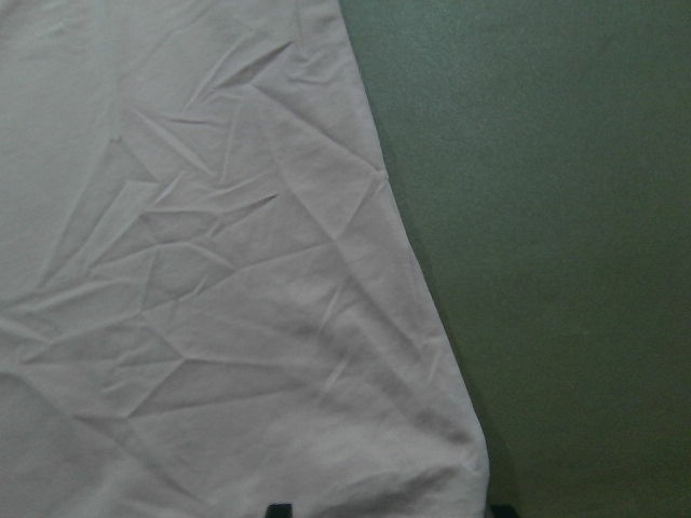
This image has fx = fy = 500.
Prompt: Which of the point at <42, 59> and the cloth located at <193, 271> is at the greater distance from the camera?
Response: The point at <42, 59>.

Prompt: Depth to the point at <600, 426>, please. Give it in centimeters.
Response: 18 centimeters.

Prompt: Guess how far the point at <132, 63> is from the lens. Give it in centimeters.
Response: 24 centimeters.

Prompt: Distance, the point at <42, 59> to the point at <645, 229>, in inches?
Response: 11 inches.

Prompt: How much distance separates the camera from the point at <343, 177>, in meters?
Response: 0.21 meters.

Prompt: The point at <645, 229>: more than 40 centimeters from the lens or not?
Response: No.

